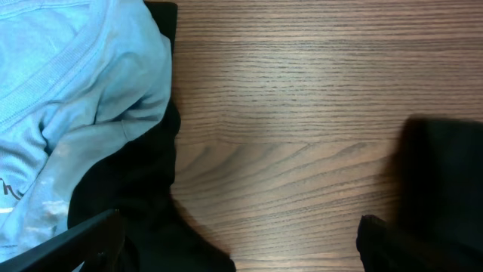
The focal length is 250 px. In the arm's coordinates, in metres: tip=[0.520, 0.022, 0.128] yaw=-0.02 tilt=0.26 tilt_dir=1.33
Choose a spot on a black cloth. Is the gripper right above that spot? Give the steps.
Black cloth: pixel (430, 157)
Spot straight below the gripper: (232, 145)
Offset right in the picture: about 0.189 m
Offset up in the picture: about -0.011 m
Picture right, in the arm's axes = (cos(yaw), sin(yaw)) = (cos(-0.02), sin(-0.02)) = (1.000, -0.020)
Picture up, in the arm's axes = (-sin(yaw), cos(yaw)) = (0.020, 1.000)
Move = offset right * picture right + offset up * picture up = 0.189 * (1.000, -0.020) + (-0.011) * (0.020, 1.000) = (0.189, -0.015) m
Target = tip + move = (0.520, 0.022) + (0.189, -0.015) = (0.709, 0.007) m
Length of the move = sqrt(0.189^2 + (-0.015)^2) = 0.190 m
Lined up (within 0.02 m)? 0.190 >= 0.02, so no
